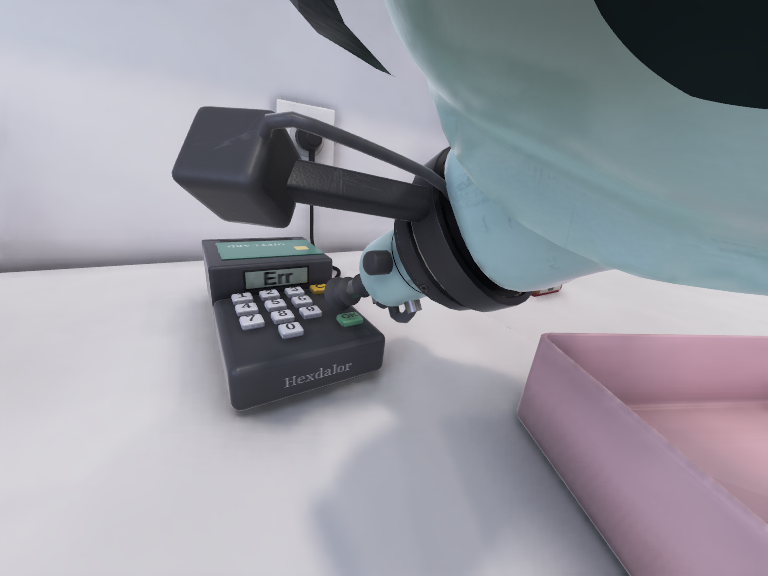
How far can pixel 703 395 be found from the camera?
217 mm

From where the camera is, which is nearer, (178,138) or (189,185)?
(189,185)

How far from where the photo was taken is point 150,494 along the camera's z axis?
0.132 metres

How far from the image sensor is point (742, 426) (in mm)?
202

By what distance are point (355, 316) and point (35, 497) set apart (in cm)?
16.8

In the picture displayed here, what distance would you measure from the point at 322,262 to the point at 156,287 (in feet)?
0.641

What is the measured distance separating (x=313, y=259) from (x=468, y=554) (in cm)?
22.0

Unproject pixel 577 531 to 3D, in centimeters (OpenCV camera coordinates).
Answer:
(8.5, 10.7, 13.4)

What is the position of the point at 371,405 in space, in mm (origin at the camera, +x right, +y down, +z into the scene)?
(-8, 75, 194)

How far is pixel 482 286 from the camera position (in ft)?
0.352

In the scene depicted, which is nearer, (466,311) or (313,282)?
(313,282)

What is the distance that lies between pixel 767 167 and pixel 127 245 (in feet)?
1.646

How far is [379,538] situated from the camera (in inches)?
4.91

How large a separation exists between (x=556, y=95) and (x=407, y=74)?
1.891 ft

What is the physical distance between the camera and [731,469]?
169mm

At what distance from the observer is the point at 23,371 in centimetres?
19.3

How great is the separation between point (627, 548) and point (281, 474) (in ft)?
0.485

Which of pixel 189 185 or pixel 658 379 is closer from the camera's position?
pixel 189 185

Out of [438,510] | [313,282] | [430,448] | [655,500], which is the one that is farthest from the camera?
[313,282]

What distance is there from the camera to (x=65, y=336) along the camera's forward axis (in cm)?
23.0

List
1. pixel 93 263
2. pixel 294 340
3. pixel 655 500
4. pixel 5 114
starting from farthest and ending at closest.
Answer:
pixel 93 263
pixel 5 114
pixel 294 340
pixel 655 500

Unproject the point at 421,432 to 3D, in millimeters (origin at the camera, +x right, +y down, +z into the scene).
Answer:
(22, 84, 177)

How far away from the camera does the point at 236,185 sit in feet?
0.240
